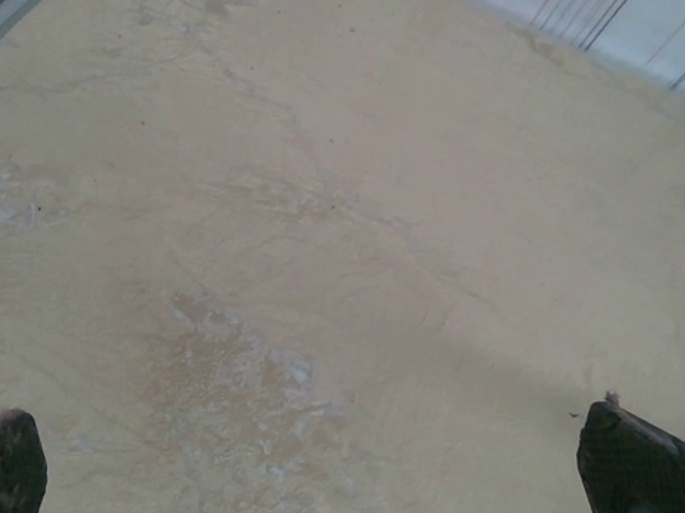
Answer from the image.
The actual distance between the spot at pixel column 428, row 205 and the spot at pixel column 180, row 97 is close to 16 centimetres.
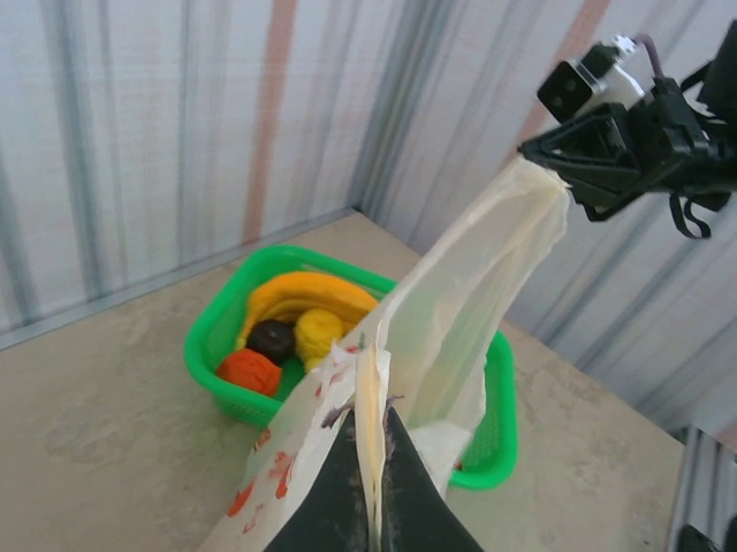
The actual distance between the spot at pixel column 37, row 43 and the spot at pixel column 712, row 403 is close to 100 centimetres.
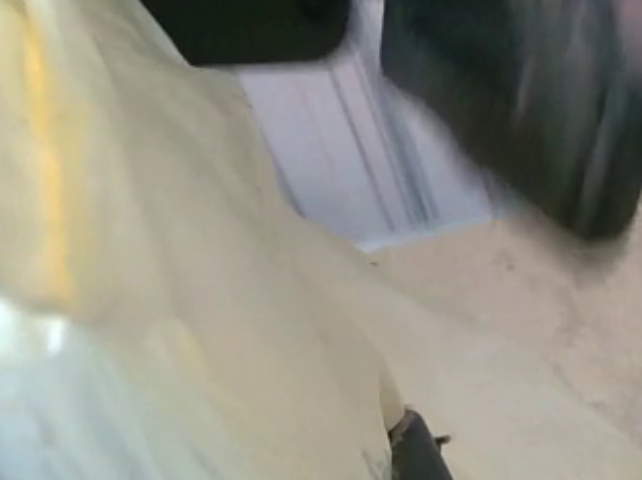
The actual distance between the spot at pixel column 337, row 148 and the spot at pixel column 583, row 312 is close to 25 centimetres.
